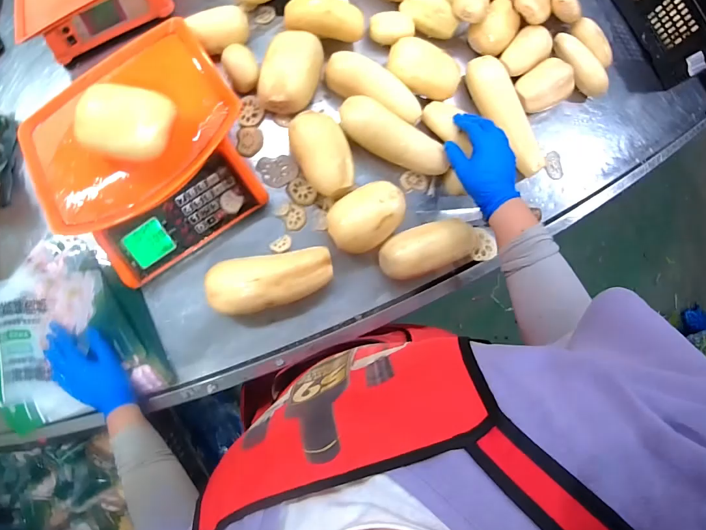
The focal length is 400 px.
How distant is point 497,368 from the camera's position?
0.820 ft

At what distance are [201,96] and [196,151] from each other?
69mm

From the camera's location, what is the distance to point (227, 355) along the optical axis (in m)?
0.534

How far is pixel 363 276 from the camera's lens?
56.6cm

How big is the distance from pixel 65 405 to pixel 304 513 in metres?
0.468

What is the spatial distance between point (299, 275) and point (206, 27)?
385 millimetres

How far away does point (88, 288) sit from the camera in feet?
1.547

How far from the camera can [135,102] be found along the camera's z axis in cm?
35.3

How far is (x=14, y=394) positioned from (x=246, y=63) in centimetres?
62.8

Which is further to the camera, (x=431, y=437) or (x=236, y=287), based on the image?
(x=236, y=287)

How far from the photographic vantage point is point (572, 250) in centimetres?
144.2

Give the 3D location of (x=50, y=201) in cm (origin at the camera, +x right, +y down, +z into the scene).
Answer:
(-37.9, -6.9, 39.5)

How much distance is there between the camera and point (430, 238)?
1.713 ft

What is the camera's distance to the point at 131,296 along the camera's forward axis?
494 mm

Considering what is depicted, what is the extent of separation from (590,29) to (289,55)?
0.569m

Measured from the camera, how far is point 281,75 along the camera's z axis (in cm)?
50.1

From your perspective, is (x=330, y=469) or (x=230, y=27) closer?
(x=330, y=469)

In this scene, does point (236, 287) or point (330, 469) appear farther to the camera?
point (236, 287)

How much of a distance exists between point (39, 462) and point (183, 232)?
517 millimetres

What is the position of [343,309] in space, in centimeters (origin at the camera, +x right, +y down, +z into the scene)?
(-1.3, 6.3, 56.5)

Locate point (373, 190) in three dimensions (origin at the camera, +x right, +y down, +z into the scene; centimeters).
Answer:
(2.8, -9.8, 52.6)
